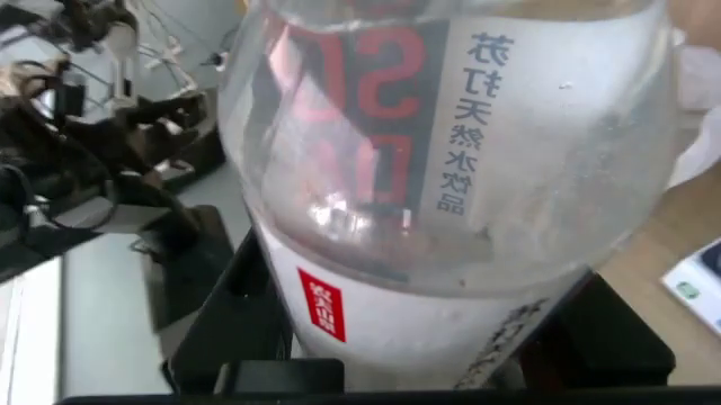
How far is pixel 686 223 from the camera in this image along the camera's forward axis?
474 mm

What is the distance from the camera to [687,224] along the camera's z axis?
0.473m

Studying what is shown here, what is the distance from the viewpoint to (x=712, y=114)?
43.1 cm

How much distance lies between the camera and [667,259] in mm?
455

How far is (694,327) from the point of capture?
406 millimetres

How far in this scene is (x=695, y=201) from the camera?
485 mm

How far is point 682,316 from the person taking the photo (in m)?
0.416

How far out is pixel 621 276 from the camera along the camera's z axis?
0.460 meters

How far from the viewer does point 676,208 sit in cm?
48.7
